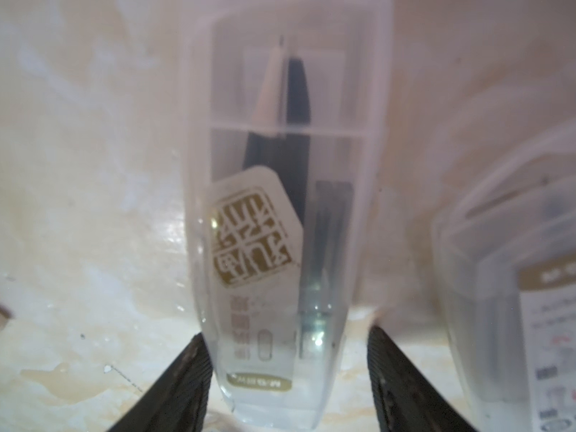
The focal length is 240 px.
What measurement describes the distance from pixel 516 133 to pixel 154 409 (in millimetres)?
114

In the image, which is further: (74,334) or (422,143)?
(74,334)

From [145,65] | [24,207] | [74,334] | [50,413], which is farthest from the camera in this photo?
[50,413]

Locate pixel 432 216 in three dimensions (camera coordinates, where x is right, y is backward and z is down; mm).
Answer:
(44, -73, 0)

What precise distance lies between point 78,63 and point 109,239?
0.051 meters

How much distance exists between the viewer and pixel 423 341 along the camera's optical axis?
95mm

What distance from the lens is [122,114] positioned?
0.066m

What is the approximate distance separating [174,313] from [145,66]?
8.2 centimetres

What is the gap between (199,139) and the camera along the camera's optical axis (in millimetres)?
67

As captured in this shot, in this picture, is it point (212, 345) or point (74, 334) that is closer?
point (212, 345)

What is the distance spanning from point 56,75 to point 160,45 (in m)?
0.030

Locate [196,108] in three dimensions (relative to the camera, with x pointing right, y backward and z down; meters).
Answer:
(-0.024, -0.064, -0.027)

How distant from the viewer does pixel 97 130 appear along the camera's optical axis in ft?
0.225

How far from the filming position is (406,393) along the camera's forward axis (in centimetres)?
7.1

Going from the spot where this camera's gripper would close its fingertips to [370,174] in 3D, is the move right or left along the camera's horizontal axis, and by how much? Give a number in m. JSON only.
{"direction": "right", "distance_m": 0.022}

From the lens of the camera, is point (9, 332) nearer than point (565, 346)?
No

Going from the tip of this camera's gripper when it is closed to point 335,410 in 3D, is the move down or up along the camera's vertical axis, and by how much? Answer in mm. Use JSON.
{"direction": "down", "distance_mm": 40}

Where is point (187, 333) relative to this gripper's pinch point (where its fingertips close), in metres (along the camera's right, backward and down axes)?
(-0.043, -0.006, -0.003)

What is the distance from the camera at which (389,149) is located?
65 millimetres

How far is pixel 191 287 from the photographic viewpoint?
3.59 inches

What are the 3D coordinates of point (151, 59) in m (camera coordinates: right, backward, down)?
(-0.034, -0.060, -0.037)

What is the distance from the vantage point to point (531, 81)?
56 mm

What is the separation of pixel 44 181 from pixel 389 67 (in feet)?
0.345

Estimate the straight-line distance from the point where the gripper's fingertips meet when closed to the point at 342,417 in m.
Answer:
0.057

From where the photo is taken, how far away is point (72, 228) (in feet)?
0.274

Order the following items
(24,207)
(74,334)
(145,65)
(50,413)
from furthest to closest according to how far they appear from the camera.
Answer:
1. (50,413)
2. (74,334)
3. (24,207)
4. (145,65)

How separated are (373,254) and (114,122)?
0.280 feet
